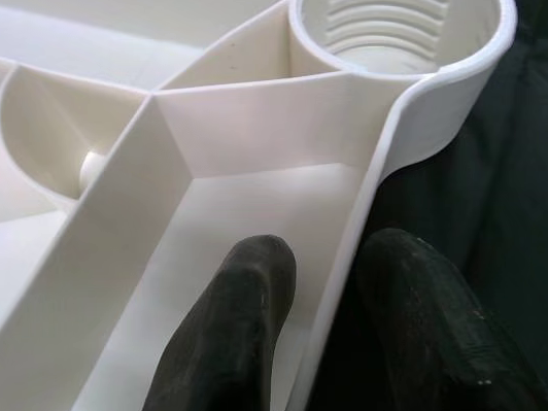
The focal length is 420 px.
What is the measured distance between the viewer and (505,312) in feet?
0.342

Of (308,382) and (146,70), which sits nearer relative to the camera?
(308,382)

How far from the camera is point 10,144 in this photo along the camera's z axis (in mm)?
115

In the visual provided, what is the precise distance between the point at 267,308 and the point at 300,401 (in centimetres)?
1.6

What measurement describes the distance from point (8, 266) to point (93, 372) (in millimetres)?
56

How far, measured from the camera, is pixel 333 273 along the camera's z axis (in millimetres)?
79

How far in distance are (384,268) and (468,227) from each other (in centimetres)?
5.0

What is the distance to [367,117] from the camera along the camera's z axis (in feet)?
0.355

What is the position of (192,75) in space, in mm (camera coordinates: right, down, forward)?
(-22, -35, 116)

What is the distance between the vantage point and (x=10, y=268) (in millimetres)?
142

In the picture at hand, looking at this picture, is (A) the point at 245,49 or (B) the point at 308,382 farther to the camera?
(A) the point at 245,49

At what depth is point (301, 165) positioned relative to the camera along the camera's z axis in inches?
5.24

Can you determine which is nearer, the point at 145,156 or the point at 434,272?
the point at 434,272

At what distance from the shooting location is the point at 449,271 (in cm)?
7.2

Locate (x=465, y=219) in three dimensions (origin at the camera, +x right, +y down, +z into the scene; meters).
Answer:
(0.055, 0.004, 0.118)

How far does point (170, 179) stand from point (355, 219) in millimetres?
64

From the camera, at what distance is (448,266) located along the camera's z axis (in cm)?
7.4
